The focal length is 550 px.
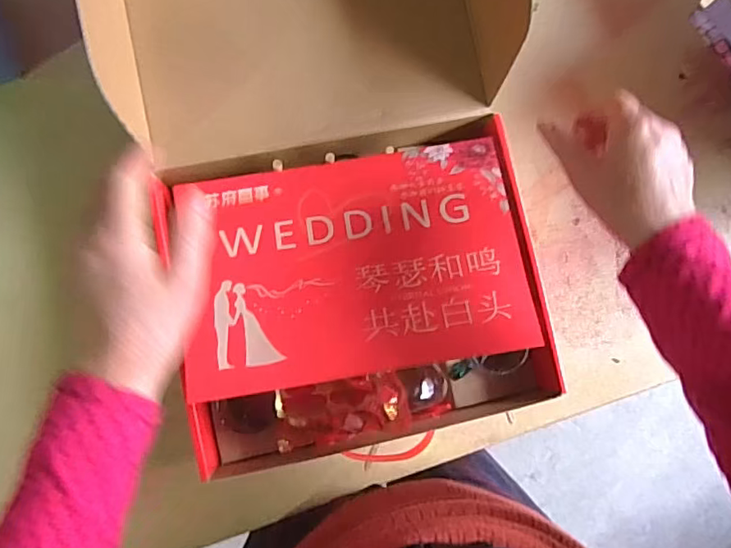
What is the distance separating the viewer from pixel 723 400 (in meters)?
0.348

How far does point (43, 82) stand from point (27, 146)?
2.75 inches

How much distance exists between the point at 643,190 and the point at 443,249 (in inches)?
6.86

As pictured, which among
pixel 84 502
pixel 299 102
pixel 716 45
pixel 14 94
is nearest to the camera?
pixel 84 502

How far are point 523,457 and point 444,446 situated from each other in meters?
0.764

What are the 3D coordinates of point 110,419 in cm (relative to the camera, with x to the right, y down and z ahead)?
(-14.0, 8.0, 30.3)

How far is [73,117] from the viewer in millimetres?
590

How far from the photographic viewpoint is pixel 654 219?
1.190ft

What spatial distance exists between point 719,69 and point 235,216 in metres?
0.611

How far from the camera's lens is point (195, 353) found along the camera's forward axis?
460mm

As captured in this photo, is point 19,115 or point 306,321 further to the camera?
point 19,115

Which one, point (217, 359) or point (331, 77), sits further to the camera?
point (331, 77)

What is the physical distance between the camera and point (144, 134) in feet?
1.623

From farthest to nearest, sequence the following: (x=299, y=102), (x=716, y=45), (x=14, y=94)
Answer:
1. (x=716, y=45)
2. (x=14, y=94)
3. (x=299, y=102)

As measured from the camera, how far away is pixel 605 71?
0.651 metres

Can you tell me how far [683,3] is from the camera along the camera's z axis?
66.5 cm

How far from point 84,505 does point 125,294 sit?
11.4cm

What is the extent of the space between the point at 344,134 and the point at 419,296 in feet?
0.559

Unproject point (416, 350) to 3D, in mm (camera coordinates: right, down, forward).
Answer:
(43, 65, 469)

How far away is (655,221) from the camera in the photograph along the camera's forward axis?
36.3 cm

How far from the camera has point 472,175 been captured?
0.508 meters

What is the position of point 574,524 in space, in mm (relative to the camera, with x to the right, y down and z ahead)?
(473, 566, 1248)
